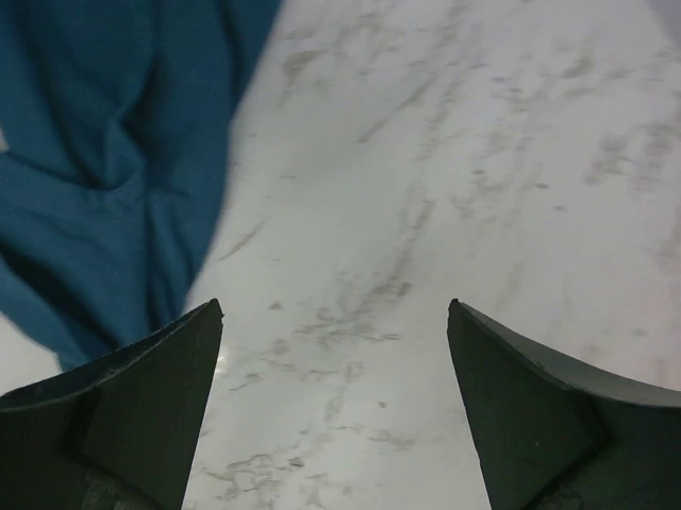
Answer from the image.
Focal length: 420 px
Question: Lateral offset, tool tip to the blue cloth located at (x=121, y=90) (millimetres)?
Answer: Looks like 137 mm left.

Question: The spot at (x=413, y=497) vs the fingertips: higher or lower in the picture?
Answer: In the picture, the spot at (x=413, y=497) appears lower than the fingertips.

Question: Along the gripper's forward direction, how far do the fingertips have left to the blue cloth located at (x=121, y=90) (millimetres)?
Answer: Approximately 175 mm.

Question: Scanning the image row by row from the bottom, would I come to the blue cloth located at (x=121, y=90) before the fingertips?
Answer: No.

